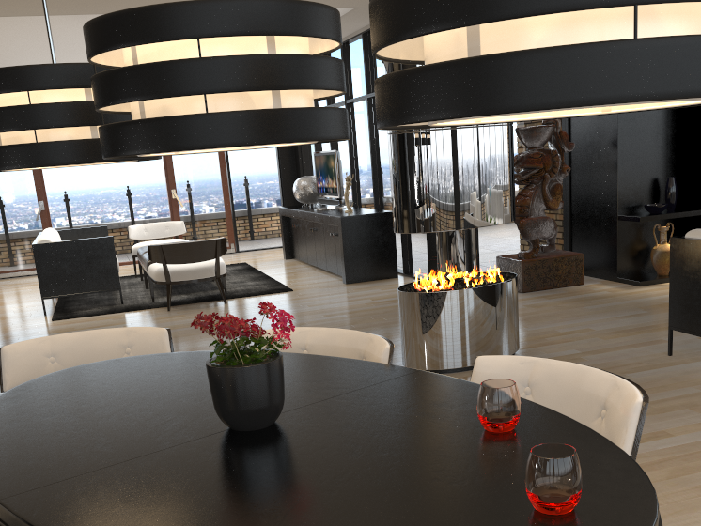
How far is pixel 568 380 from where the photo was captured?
216 cm

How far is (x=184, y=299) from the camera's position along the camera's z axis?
355 inches

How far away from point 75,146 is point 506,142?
11.3 feet

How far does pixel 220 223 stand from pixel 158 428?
11.5 meters

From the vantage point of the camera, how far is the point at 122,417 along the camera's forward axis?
2.14 m

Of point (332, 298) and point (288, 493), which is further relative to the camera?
point (332, 298)

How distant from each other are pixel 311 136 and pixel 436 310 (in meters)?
3.53

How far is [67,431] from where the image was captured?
2059 mm

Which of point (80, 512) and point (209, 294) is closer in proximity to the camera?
point (80, 512)

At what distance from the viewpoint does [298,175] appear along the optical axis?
533 inches

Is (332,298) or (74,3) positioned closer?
(74,3)

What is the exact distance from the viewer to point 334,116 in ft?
5.77

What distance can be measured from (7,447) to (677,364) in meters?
4.12

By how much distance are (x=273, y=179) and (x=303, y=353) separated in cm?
1110

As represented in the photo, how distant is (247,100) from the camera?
169 centimetres

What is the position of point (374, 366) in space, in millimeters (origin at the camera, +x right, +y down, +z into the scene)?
(71, 309, 2459)

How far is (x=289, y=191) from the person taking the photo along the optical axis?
44.7ft

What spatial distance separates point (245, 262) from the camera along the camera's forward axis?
11.9 meters

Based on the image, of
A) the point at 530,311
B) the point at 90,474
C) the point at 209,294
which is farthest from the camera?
the point at 209,294

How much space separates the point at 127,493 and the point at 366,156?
9125 mm

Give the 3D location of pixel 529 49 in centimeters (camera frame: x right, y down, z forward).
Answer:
(20, -23, 94)

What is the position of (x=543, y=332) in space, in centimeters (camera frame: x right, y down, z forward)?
(144, 51, 615)

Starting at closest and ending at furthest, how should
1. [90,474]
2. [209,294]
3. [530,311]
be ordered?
[90,474] < [530,311] < [209,294]
